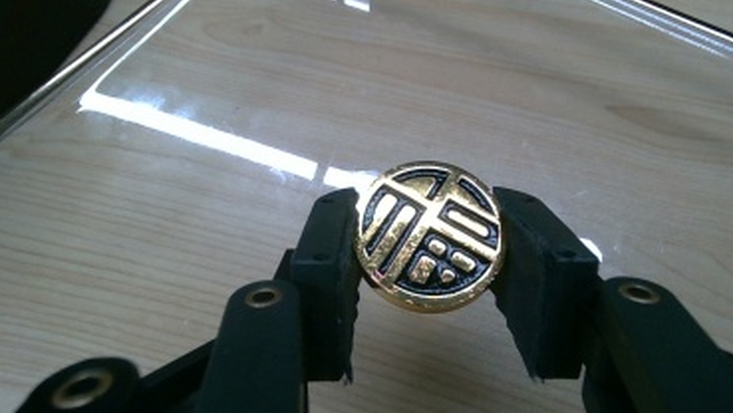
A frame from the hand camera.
<question>I'm curious how wide the round gold-and-black knob is. Give it in centimeters. No need to be exact.</question>
<answer>3 centimeters</answer>
<question>depth of the round gold-and-black knob
(a) 4 centimeters
(b) 2 centimeters
(c) 8 centimeters
(d) 16 centimeters</question>
<answer>(c)</answer>
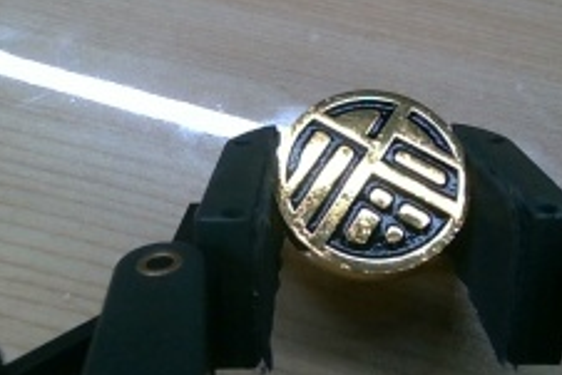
<question>I'm curious how wide the round gold-and-black medallion is.
(a) 3 centimeters
(b) 5 centimeters</question>
<answer>(a)</answer>
<question>depth of the round gold-and-black medallion
(a) 5 centimeters
(b) 9 centimeters</question>
<answer>(b)</answer>
